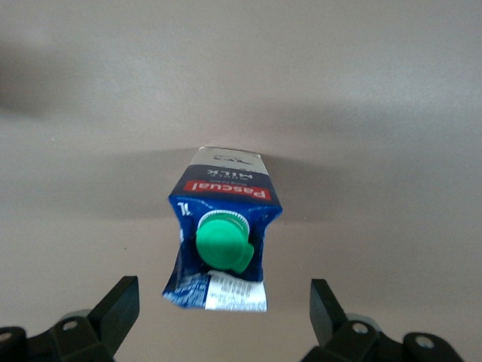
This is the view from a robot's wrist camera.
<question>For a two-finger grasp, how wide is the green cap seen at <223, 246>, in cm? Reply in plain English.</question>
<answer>The green cap seen at <223, 246>: about 3.2 cm.</answer>
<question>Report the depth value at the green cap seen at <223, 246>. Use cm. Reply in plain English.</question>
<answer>The camera is 16.8 cm from the green cap seen at <223, 246>.</answer>
